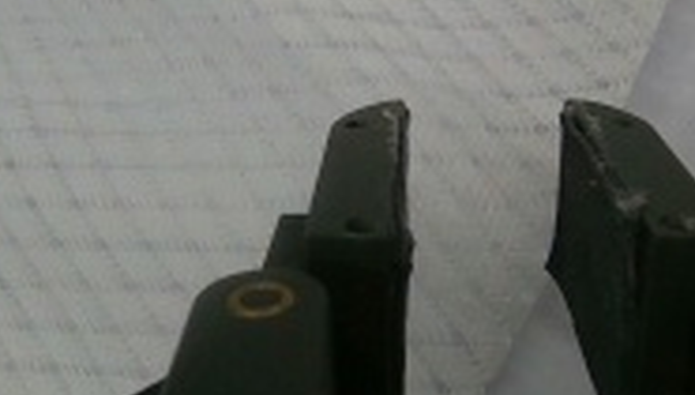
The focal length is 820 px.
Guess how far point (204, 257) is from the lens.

4.9 inches

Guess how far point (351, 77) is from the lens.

5.2 inches

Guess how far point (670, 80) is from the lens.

5.0 inches

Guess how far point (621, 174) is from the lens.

3.1 inches

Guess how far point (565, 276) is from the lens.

3.8 inches

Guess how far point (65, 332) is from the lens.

5.2 inches

